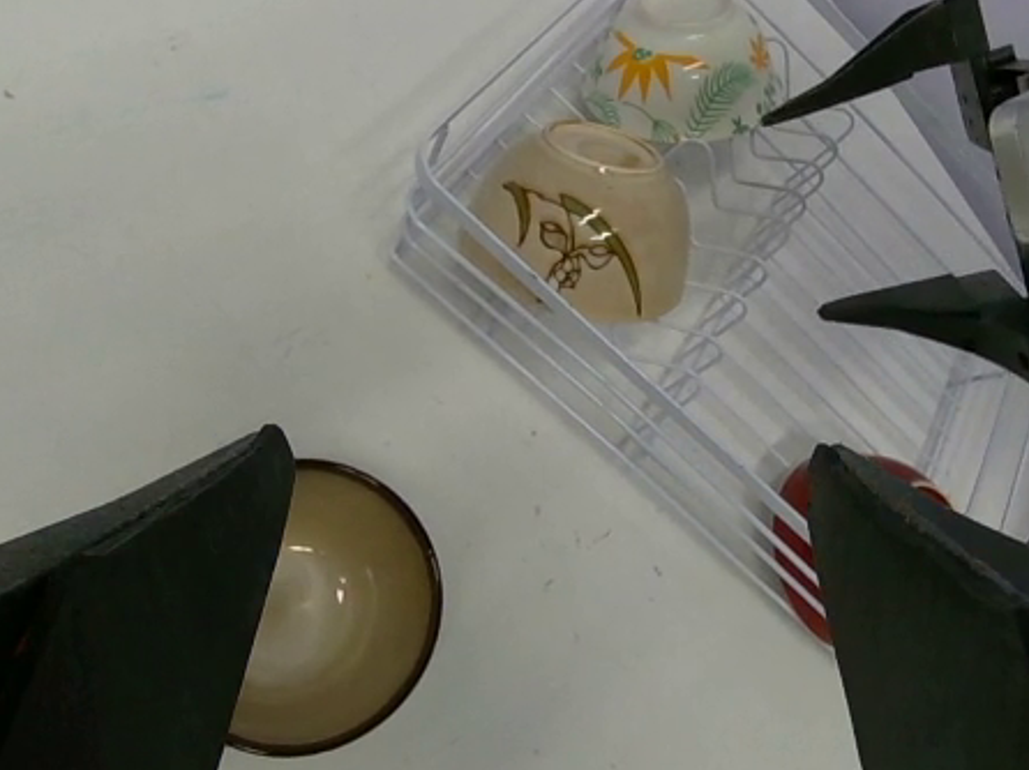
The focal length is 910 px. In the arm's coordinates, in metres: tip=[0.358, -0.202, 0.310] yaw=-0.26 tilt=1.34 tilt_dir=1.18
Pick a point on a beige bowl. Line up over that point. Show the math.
Beige bowl: at (351, 612)
Going straight down, the gripper lands at: (240, 636)
Offset right in the picture ≈ 0.044 m
Offset up in the picture ≈ 0.013 m
Picture right, in the arm's axes = (cos(yaw), sin(yaw)) = (cos(-0.26), sin(-0.26)) = (0.966, -0.257)
Picture up, in the arm's axes = (-sin(yaw), cos(yaw)) = (0.257, 0.966)
Move = offset right × picture right + offset up × picture up = 0.044 × (0.966, -0.257) + 0.013 × (0.257, 0.966) = (0.046, 0.001) m
New position = tip + move = (0.358, -0.202) + (0.046, 0.001) = (0.404, -0.201) m
Distance to move = √(0.046² + 0.001²) = 0.046 m
Lined up before moving (within 0.02 m)? 0.046 ≥ 0.02, so no
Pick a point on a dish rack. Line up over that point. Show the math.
Dish rack: at (711, 397)
Going straight down, the gripper lands at: (240, 636)
Offset right in the picture ≈ 0.254 m
Offset up in the picture ≈ 0.159 m
Picture right, in the arm's axes = (cos(yaw), sin(yaw)) = (cos(-0.26), sin(-0.26)) = (0.966, -0.257)
Picture up, in the arm's axes = (-sin(yaw), cos(yaw)) = (0.257, 0.966)
Move = offset right × picture right + offset up × picture up = 0.254 × (0.966, -0.257) + 0.159 × (0.257, 0.966) = (0.286, 0.088) m
New position = tip + move = (0.358, -0.202) + (0.286, 0.088) = (0.644, -0.114) m
Distance to move = √(0.286² + 0.088²) = 0.299 m
Lined up before moving (within 0.02 m)? 0.299 ≥ 0.02, so no
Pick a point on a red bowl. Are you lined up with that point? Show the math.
Red bowl: at (787, 542)
Going straight down, the gripper lands at: (240, 636)
Offset right in the picture ≈ 0.282 m
Offset up in the picture ≈ 0.067 m
Picture right, in the arm's axes = (cos(yaw), sin(yaw)) = (cos(-0.26), sin(-0.26)) = (0.966, -0.257)
Picture up, in the arm's axes = (-sin(yaw), cos(yaw)) = (0.257, 0.966)
Move = offset right × picture right + offset up × picture up = 0.282 × (0.966, -0.257) + 0.067 × (0.257, 0.966) = (0.290, -0.008) m
New position = tip + move = (0.358, -0.202) + (0.290, -0.008) = (0.648, -0.210) m
Distance to move = √(0.290² + (-0.008)²) = 0.290 m
Lined up (within 0.02 m)? 0.290 ≥ 0.02, so no
